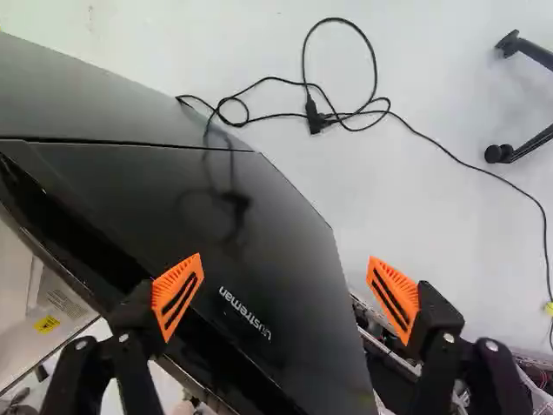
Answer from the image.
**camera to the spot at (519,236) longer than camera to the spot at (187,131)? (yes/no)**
yes

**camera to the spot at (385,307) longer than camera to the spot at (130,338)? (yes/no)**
yes

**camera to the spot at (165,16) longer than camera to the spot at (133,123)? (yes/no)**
yes

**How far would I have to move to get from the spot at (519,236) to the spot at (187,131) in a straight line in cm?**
~131.5 cm

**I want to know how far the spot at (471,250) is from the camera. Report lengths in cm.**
~85.5 cm

